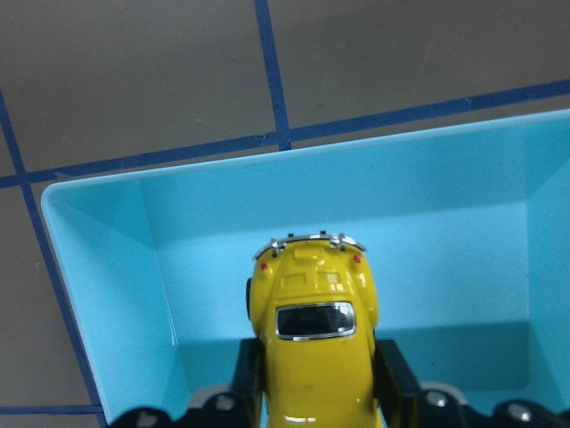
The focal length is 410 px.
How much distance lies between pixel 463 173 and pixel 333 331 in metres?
0.213

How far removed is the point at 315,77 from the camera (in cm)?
30.8

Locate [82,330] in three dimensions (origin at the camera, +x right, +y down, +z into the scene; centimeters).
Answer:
(-13.9, 7.9, 28.0)

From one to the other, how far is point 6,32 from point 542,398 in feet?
1.720

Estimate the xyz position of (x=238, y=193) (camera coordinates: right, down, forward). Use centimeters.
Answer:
(-4.0, -1.7, 33.7)

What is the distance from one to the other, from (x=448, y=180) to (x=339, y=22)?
13.9 centimetres

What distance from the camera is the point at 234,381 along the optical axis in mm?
126

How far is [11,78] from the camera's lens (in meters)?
0.353

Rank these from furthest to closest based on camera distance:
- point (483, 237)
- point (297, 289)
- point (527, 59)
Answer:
point (483, 237), point (527, 59), point (297, 289)

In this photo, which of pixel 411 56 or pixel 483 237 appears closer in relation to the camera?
pixel 411 56

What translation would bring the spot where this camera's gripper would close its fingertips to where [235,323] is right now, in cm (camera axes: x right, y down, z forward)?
(-5.7, 3.9, 20.8)

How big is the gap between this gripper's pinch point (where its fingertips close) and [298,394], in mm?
26

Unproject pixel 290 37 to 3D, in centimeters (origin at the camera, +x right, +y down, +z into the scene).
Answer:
(0.3, -13.0, 30.5)

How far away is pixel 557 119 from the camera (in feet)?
0.675

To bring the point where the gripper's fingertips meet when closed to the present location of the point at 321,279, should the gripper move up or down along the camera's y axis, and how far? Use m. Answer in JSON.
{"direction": "up", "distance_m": 0.035}

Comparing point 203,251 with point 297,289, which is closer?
point 297,289

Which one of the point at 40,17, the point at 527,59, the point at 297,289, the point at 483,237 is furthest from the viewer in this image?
the point at 40,17

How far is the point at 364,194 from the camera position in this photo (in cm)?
32.1

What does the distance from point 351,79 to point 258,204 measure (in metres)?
0.119

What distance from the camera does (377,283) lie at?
1.107 feet

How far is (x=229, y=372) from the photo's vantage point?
1.250 feet

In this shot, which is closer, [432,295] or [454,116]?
[454,116]

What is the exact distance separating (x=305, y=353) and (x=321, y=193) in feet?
0.656

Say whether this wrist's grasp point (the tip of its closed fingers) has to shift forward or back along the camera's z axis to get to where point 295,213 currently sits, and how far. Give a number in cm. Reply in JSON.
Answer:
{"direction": "forward", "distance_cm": 17.3}

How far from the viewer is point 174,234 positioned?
35.6 centimetres

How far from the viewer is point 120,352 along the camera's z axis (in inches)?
12.26

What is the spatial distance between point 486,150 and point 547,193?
50 mm
